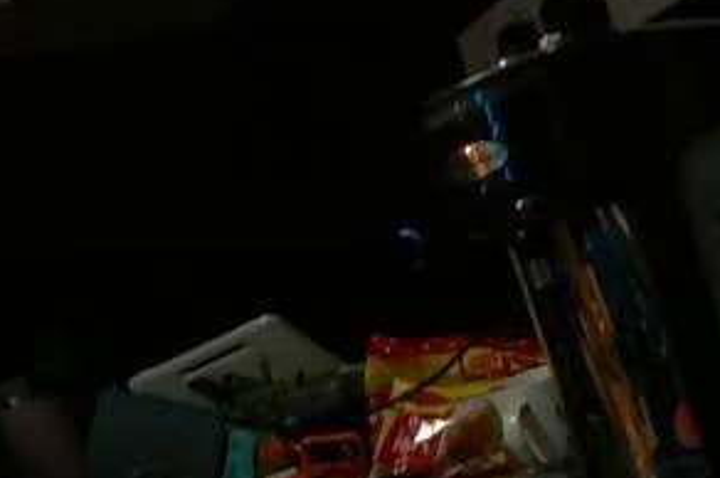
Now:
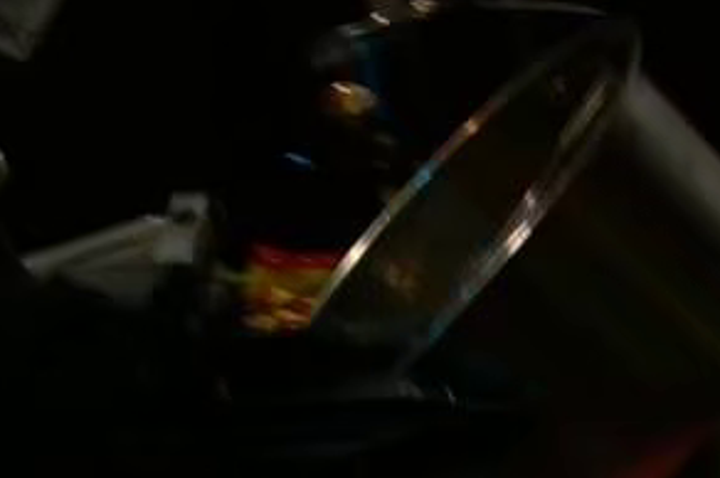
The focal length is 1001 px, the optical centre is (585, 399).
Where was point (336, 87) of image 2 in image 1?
[464, 150]
